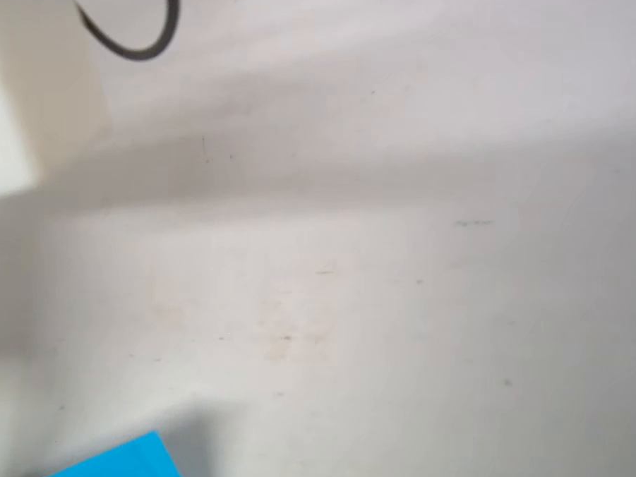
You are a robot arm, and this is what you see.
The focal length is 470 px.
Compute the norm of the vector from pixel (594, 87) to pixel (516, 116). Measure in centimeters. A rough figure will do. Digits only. 2
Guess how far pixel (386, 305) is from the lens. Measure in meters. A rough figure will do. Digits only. 0.12
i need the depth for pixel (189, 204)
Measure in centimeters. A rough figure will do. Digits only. 16
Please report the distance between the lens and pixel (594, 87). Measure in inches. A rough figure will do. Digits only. 6
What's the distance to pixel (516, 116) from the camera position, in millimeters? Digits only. 152
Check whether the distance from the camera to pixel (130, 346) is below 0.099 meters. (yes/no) no
